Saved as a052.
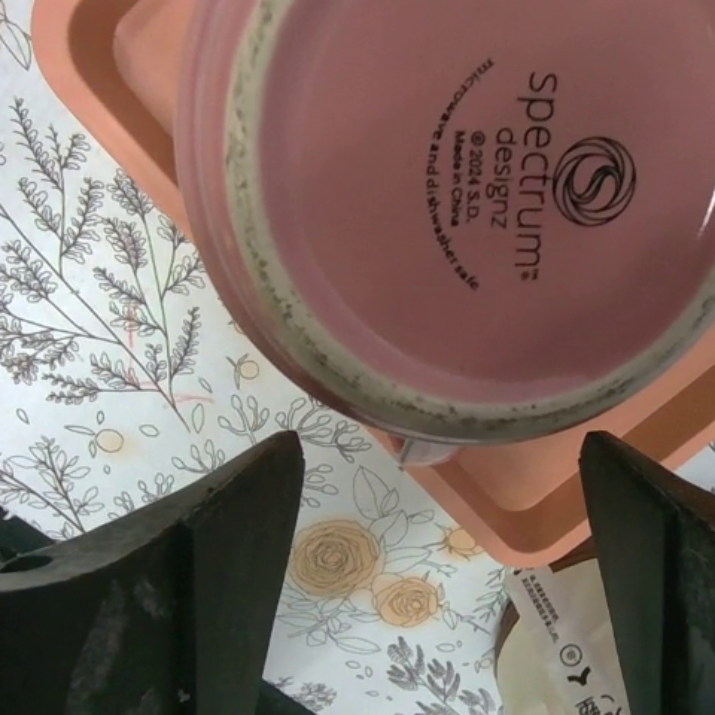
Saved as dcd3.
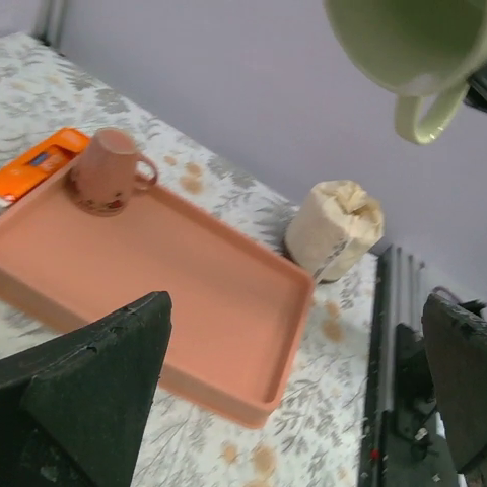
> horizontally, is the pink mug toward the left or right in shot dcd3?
left
